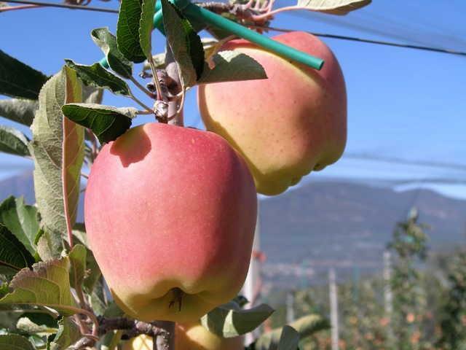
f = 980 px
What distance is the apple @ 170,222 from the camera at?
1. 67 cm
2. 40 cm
2
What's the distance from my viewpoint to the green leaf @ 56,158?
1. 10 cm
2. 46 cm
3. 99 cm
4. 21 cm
2
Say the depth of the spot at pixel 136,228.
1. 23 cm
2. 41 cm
2
